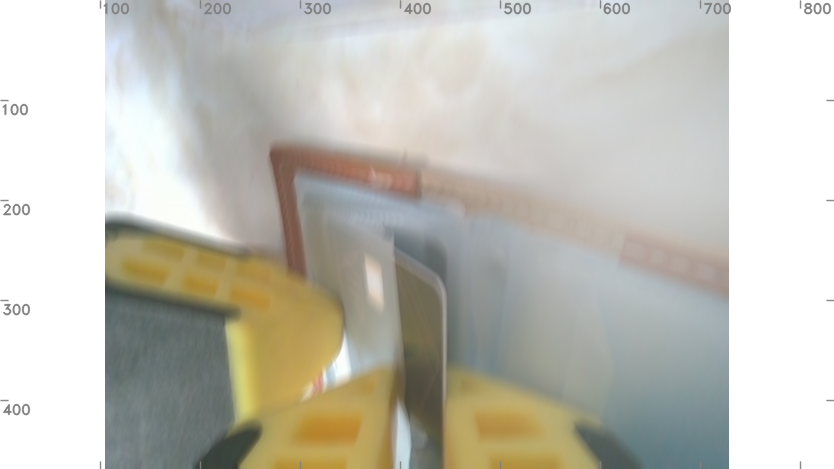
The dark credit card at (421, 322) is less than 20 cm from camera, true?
Yes
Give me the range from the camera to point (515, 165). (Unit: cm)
Roughly 7.3 cm
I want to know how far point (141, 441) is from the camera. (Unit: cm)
Roughly 8.1 cm
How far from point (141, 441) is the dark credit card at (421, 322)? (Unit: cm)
Roughly 6.5 cm
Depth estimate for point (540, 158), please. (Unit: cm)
Roughly 6.9 cm
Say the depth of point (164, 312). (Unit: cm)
Roughly 7.6 cm
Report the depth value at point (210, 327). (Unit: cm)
Roughly 8.1 cm
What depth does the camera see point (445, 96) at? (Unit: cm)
Roughly 7.7 cm
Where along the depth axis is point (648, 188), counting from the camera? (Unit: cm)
Roughly 6.0 cm
